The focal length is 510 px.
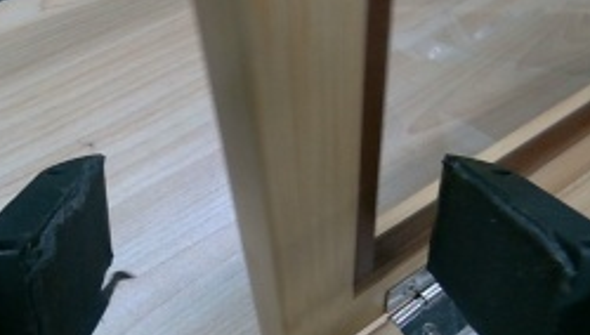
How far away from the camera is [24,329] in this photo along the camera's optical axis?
2.76 inches

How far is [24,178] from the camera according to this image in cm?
20.9

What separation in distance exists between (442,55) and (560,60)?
6.3cm

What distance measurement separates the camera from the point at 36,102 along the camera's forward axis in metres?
0.230

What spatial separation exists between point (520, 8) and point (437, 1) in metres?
0.046

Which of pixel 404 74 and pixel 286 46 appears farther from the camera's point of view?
pixel 404 74

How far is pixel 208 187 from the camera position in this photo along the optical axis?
0.219 metres

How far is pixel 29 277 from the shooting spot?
0.069m

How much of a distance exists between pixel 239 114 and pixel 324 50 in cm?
1.3

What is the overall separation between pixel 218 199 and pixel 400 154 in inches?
3.40

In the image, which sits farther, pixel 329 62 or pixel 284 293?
pixel 284 293

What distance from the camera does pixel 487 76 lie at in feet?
0.908

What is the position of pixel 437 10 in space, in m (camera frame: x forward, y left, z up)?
(0.300, -0.077, 0.086)

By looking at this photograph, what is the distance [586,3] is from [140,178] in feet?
0.886

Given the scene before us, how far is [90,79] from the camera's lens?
0.795ft

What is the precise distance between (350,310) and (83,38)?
0.211m

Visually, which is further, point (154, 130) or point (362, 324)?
point (154, 130)

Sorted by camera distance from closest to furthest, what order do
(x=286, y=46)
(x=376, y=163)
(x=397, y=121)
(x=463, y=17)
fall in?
(x=286, y=46) → (x=376, y=163) → (x=397, y=121) → (x=463, y=17)

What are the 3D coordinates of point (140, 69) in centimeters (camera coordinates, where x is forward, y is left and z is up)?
(24.9, 7.7, 4.8)

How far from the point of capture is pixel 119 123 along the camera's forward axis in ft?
0.756

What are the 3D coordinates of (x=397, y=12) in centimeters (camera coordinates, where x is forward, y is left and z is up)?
(29.4, -5.5, 8.4)

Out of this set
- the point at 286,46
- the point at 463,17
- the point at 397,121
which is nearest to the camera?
the point at 286,46

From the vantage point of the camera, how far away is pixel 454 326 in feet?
0.414
